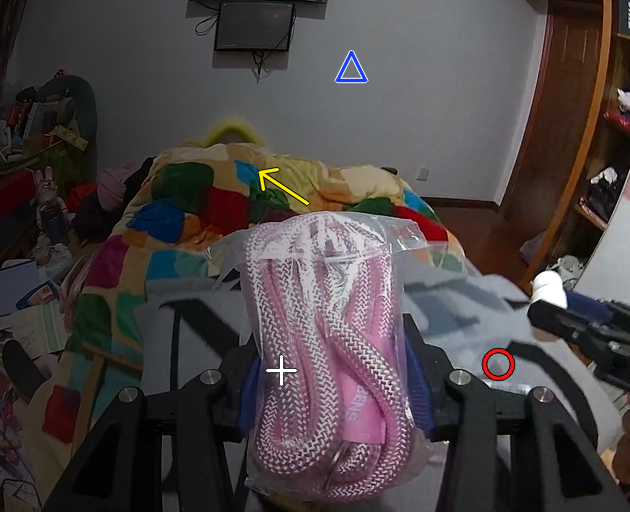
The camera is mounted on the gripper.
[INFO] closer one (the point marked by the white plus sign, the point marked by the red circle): point marked by the white plus sign
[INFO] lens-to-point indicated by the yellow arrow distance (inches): 31.4
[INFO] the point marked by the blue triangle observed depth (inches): 55.0
